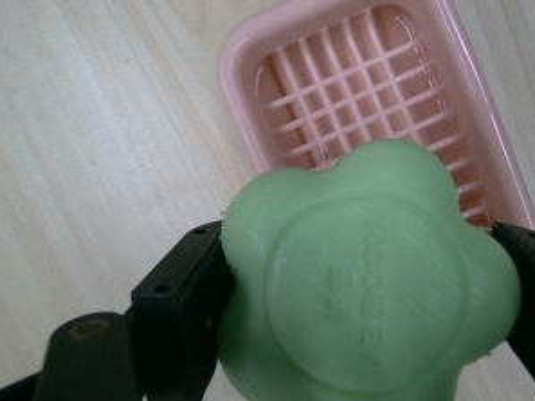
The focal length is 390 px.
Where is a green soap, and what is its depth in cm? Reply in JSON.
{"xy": [373, 301], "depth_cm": 6.7}
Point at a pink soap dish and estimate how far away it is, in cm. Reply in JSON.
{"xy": [350, 72], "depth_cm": 15.0}
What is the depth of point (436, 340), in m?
0.068
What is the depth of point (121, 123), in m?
0.164
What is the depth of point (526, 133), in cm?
16.5
